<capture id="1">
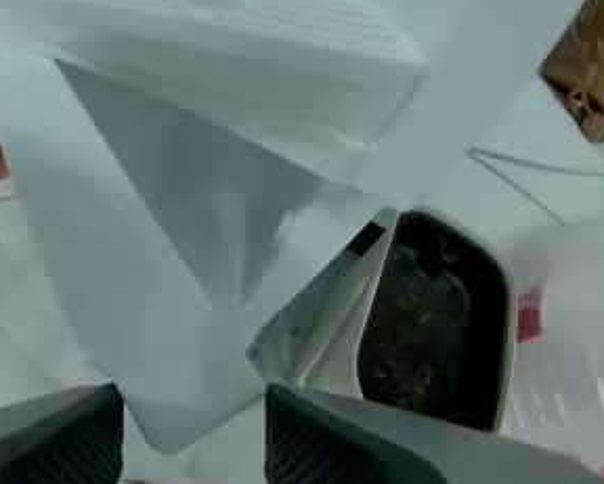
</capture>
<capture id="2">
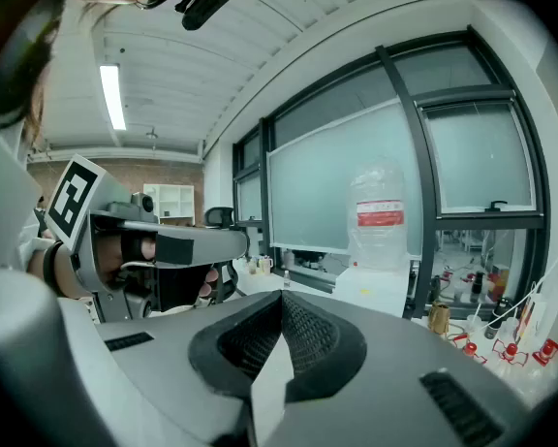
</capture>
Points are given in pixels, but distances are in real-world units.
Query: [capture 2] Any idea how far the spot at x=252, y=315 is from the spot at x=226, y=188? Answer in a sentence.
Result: From the spot at x=252, y=315 to the spot at x=226, y=188 it is 262.9 centimeters.
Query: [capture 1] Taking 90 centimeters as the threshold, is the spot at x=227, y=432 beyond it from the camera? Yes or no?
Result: no
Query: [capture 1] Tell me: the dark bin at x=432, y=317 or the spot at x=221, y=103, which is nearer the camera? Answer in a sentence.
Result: The dark bin at x=432, y=317 and the spot at x=221, y=103 differ in depth, and the closer of them is the spot at x=221, y=103.
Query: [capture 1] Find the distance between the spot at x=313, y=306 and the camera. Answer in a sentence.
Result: By my estimate, the spot at x=313, y=306 is 49.8 centimeters from the camera.
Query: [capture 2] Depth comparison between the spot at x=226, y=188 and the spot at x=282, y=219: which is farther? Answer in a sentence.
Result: Between the spot at x=226, y=188 and the spot at x=282, y=219, the one lying at greater depth is the spot at x=226, y=188.
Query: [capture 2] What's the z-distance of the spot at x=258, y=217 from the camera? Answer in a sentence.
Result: The scene depth at the spot at x=258, y=217 is 212.4 centimeters.
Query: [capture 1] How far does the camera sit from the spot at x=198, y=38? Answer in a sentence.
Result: From the lens, the spot at x=198, y=38 is about 8.7 centimeters away.
